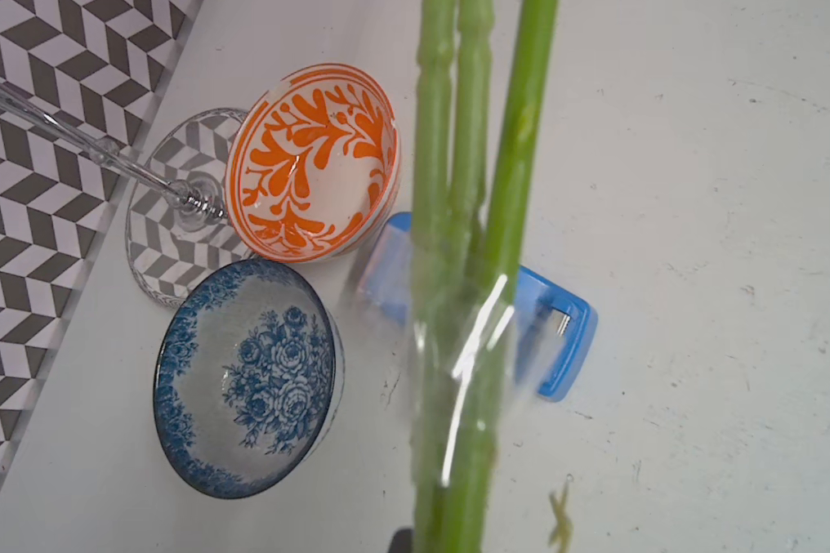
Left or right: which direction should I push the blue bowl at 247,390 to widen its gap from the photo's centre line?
left
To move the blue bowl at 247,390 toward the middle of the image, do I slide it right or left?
right
